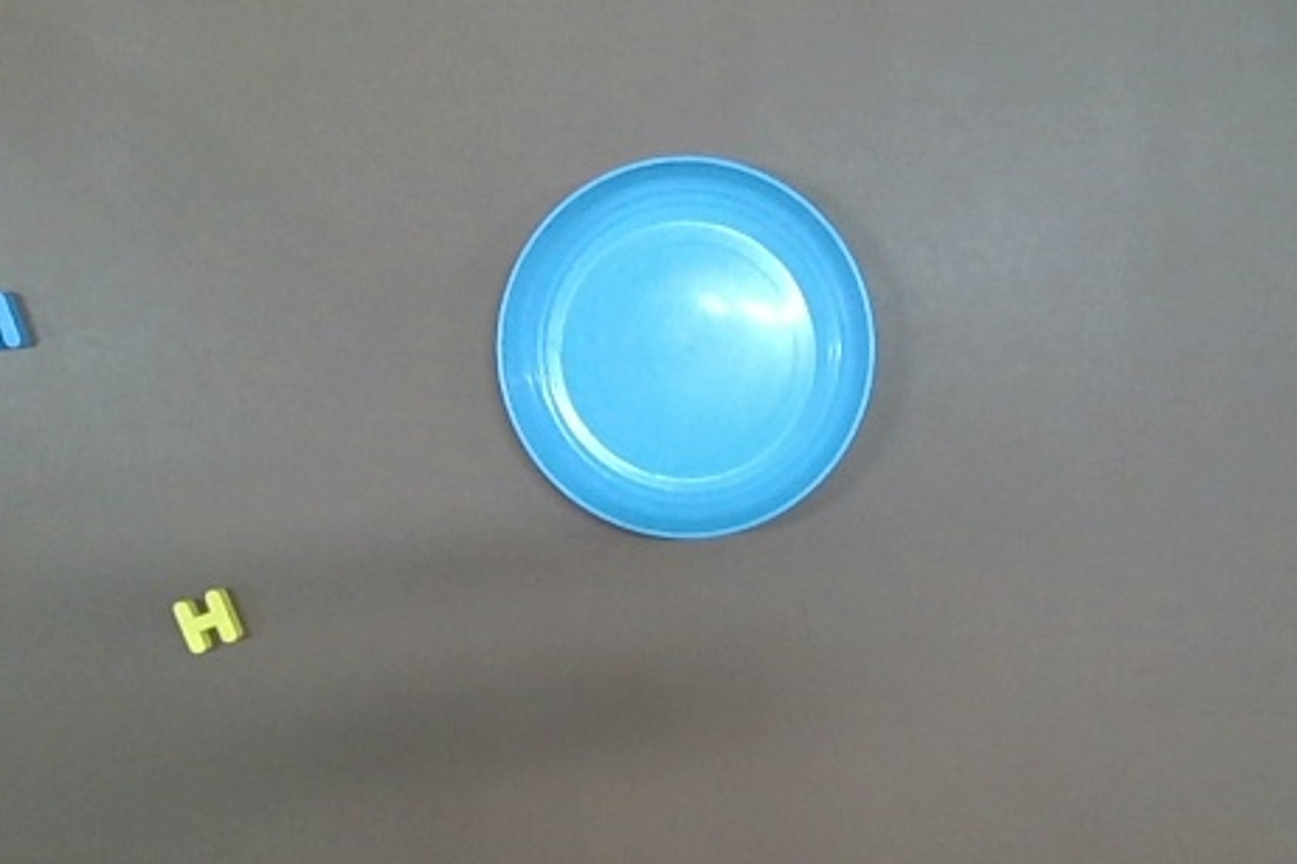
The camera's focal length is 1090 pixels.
The real-world width of the blue plate is close to 19.7 cm.
